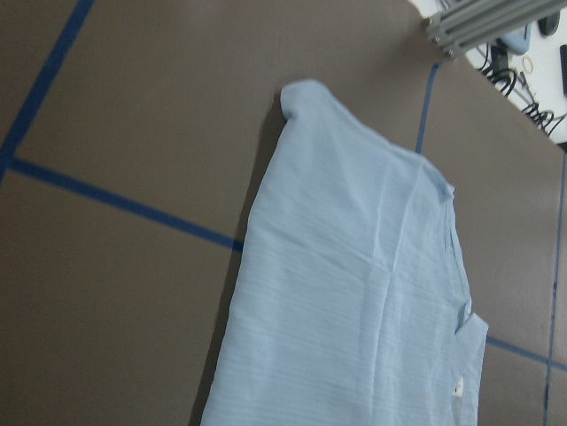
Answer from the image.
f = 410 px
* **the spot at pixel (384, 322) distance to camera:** 0.46 meters
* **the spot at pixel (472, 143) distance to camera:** 0.60 meters
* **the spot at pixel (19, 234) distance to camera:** 0.28 meters
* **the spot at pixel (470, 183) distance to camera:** 0.59 meters
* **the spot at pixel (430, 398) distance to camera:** 0.49 meters
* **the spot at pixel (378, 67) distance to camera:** 0.50 meters
